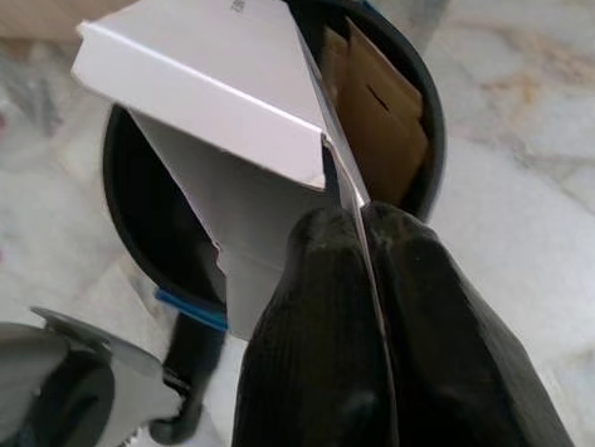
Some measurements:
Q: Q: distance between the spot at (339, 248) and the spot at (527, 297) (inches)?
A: 24.1 in
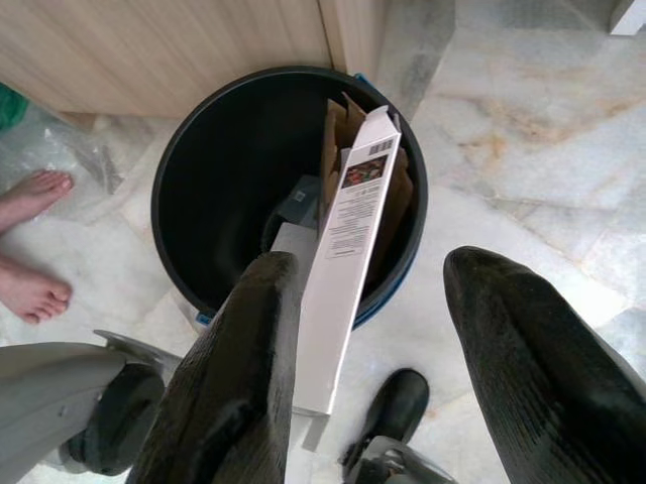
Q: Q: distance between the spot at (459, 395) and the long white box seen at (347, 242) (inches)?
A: 15.6 in
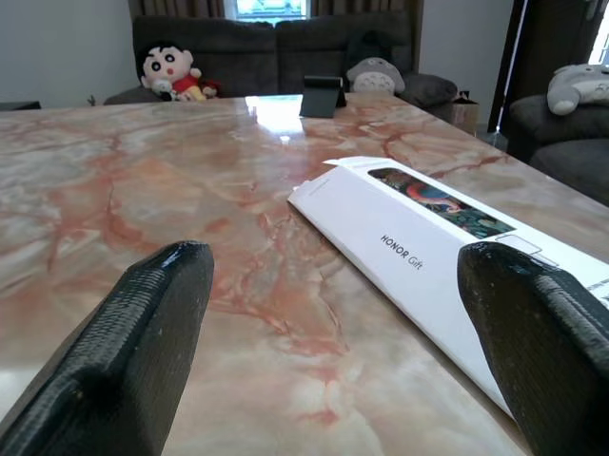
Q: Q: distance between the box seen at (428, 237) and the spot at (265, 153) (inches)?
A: 11.9 in
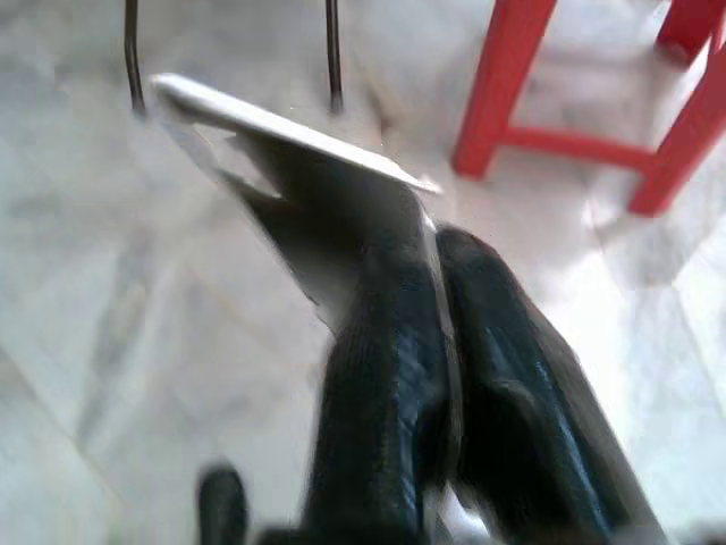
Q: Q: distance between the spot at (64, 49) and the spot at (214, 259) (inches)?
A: 25.5 in
